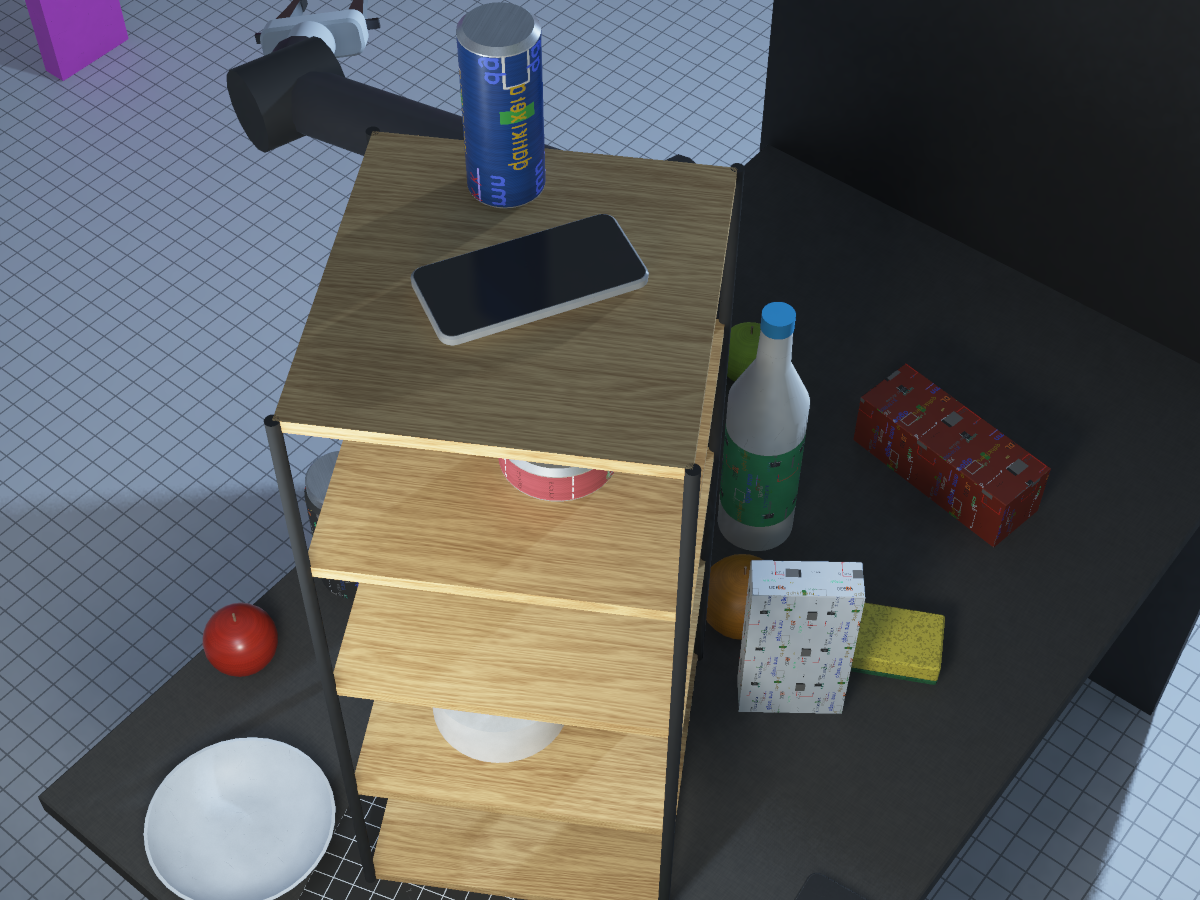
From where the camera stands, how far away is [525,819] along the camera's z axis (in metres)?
1.578

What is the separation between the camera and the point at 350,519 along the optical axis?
4.006 feet

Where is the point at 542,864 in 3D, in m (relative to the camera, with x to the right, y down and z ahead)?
(-0.050, 0.360, 1.551)

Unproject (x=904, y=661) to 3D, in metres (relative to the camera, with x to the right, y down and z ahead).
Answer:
(0.284, 0.197, 1.664)

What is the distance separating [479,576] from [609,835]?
1.523 feet

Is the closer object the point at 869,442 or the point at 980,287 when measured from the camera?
the point at 869,442

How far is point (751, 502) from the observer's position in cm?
172.0

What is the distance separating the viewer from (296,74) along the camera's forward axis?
1.666 m

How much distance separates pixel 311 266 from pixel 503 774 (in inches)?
64.17

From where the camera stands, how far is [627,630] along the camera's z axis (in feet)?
4.410

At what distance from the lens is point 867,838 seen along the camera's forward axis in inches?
62.16

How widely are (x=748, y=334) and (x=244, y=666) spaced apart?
0.627 metres

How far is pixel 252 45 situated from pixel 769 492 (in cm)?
193.2

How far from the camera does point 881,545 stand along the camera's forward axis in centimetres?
178.3

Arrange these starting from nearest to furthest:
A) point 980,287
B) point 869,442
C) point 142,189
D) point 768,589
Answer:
point 768,589 → point 869,442 → point 980,287 → point 142,189

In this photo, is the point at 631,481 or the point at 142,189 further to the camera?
the point at 142,189

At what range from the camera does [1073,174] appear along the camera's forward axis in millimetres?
1890
